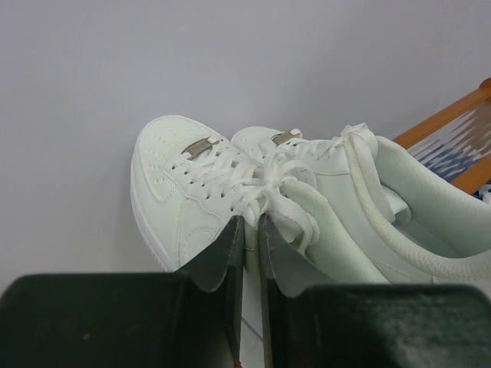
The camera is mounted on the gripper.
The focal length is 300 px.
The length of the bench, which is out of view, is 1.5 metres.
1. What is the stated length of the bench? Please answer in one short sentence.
The stated length of the bench is 1.5 metres.
2. Along the approach axis only, how far from the fingertips to the small metal tag near (199, 146)? Measure in cm.
Approx. 8.9 cm
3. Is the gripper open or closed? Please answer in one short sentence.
The gripper is closed.
4. The white sneaker near (184, 199) sits on which side of the fingers, left or right?
Left
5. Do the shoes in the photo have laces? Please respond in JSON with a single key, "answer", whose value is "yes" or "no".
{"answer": "yes"}
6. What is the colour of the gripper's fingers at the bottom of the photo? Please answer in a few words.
Black
